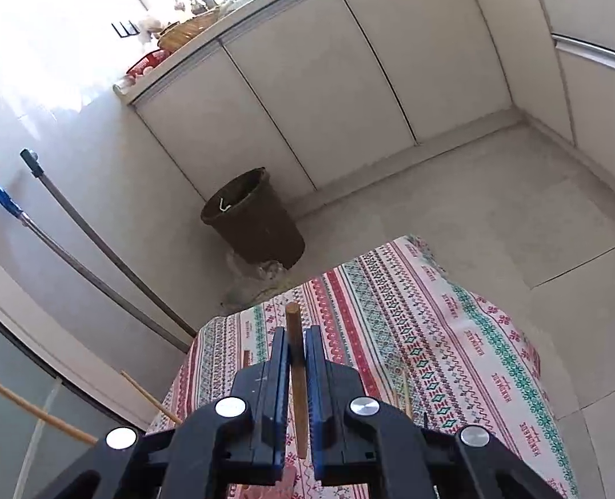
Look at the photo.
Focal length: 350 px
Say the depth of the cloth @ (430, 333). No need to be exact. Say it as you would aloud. Forty-two centimetres
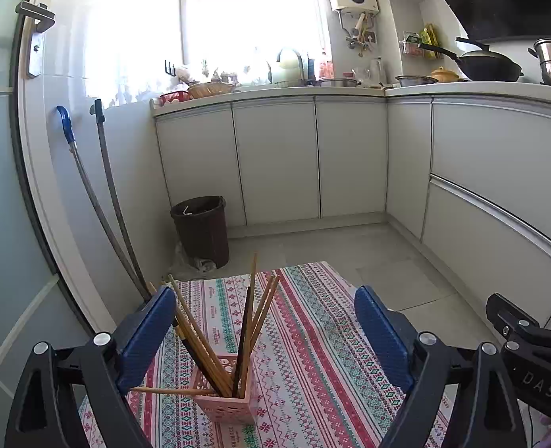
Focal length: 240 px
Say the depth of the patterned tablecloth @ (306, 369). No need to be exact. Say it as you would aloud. Thirty-six centimetres
